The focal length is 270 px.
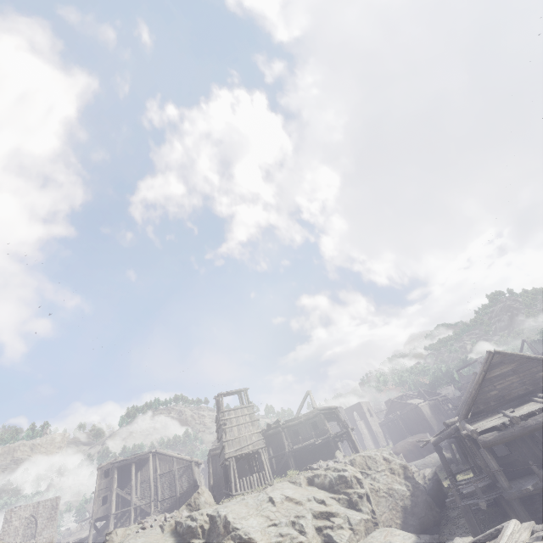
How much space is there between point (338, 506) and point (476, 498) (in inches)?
313

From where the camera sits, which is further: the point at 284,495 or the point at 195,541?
the point at 284,495

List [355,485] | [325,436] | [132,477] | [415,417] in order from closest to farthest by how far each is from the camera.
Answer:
1. [355,485]
2. [325,436]
3. [132,477]
4. [415,417]

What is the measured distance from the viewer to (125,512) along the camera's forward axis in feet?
115

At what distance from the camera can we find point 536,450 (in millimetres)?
15242

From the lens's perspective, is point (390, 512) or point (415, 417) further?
point (415, 417)

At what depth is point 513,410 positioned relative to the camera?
15664mm

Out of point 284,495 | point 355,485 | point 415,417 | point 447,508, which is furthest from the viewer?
point 415,417

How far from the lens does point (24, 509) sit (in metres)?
38.2

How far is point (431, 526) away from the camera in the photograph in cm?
1938

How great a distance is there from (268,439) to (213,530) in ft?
61.7

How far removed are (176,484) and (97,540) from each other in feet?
31.7

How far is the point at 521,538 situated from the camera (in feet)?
27.5

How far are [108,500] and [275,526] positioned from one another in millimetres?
31987

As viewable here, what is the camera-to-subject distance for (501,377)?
1766 centimetres

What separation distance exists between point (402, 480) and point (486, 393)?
9636 millimetres

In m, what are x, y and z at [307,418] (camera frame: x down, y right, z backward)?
(17.65, 4.32, -32.56)

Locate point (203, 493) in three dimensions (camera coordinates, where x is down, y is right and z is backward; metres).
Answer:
(16.75, -5.16, -20.50)

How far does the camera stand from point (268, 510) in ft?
52.0

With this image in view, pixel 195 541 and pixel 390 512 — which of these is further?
pixel 390 512

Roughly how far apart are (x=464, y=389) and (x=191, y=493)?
5393 centimetres

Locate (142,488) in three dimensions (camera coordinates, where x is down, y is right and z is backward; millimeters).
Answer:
(29243, -17454, -36625)

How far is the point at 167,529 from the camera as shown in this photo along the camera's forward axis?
1565 cm
